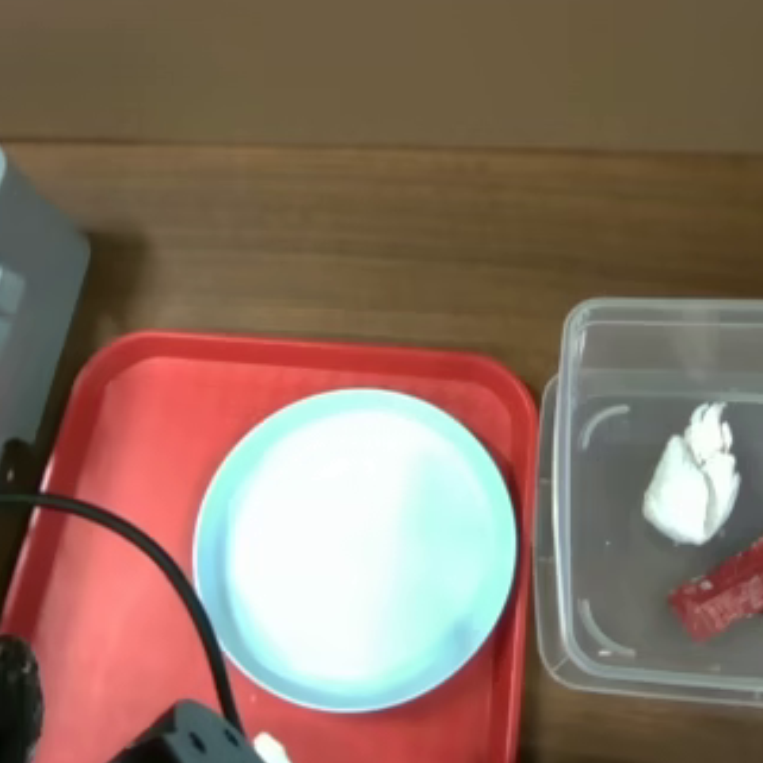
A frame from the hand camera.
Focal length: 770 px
the round light blue plate how wide
No need to be exact. Answer: 184mm.
